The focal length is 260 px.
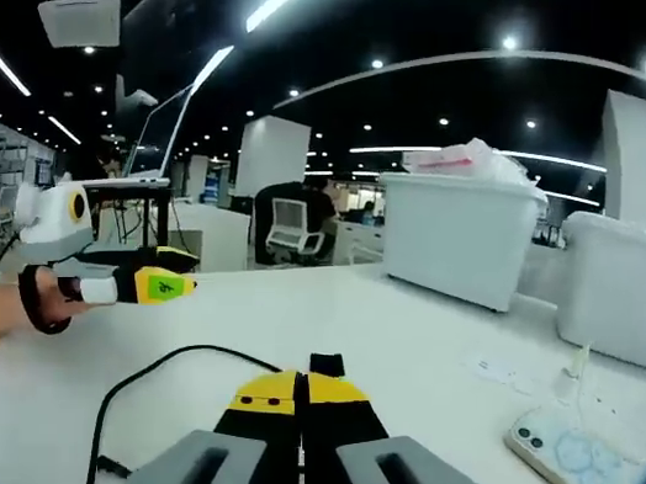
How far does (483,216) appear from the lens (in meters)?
0.477

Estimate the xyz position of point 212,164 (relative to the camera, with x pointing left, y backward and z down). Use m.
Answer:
(2.290, -4.941, -1.644)

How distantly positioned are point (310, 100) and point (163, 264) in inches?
184.86

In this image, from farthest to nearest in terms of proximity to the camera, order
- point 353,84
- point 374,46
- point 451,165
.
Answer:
point 353,84, point 374,46, point 451,165

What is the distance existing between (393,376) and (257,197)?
345.5 centimetres

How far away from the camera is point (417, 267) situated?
62.7 centimetres

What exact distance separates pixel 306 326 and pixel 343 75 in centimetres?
379.9

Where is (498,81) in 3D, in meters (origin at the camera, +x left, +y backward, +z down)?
(-2.273, -2.282, -2.044)

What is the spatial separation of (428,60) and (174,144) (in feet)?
9.638

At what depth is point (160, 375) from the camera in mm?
182

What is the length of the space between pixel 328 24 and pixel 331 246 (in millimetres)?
2769

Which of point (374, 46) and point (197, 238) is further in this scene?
point (374, 46)

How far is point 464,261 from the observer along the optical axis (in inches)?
20.75

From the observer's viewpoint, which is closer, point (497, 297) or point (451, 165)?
point (497, 297)

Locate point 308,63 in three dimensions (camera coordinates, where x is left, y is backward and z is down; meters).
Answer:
(0.160, -2.977, -2.468)

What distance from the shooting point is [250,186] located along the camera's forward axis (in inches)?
187.98

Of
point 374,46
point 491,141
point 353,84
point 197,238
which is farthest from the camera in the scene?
point 491,141

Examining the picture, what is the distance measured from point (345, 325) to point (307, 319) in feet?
0.187

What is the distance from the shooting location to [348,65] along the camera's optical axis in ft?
9.610

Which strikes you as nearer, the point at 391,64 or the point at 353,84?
the point at 391,64

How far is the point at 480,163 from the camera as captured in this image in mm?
476

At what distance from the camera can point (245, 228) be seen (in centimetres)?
210.8

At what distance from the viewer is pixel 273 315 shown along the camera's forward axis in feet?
1.204
